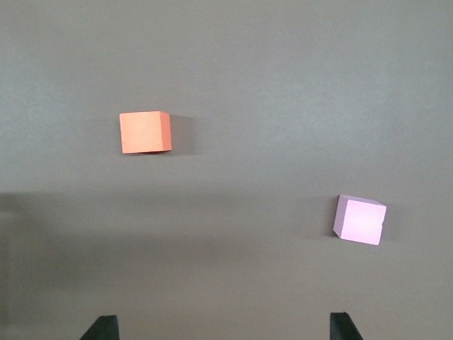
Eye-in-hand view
Does the pink block at x=359, y=216 sit sideways between the orange block at x=145, y=131 and the image's left edge?
=> no
If the robot shifts sideways to the camera's left, does it go away from or toward the orange block at x=145, y=131?
=> toward
If air were blown at the pink block at x=359, y=216 from the photo's middle outward, which way would the pink block at x=359, y=216 be pushed, left or right?
=> right
